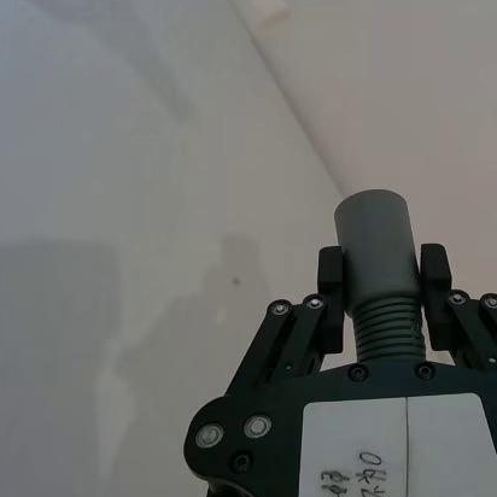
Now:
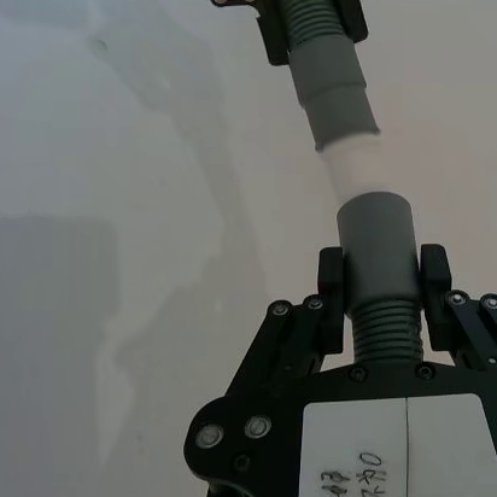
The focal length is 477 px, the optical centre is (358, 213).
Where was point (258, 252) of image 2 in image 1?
[205, 132]
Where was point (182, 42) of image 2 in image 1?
out of view
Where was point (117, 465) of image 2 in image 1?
[123, 301]
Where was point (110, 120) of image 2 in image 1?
[34, 33]
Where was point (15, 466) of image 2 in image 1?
[40, 306]
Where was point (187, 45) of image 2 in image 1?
out of view
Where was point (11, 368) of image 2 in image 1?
[12, 240]
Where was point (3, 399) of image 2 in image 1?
[13, 262]
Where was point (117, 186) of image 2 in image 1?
[59, 90]
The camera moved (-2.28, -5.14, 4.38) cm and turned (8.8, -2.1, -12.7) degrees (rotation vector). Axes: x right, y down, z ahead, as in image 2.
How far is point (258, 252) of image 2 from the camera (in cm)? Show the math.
Same point in image 1: (205, 132)
Lens distortion: small
Corrected for the turn = (205, 132) rotated by (-8.8, 2.1, 12.7) degrees = (240, 177)
Shift in y = 177 − 252 = -75 px
Pixels from centre = 177 − 213 = -36 px
Depth = (focal length × move down − pixels from centre × move ahead) / shift = (477 × (-5.14) − (-36) × 4.38) / (-75) = (-2451.78 − (-157.68)) / (-75) = -2294.1 / (-75) = 30.6 cm
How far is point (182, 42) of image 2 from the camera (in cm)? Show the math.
Same point in image 1: out of view, so can't triangulate
Estimated depth ≈ 33.1 cm
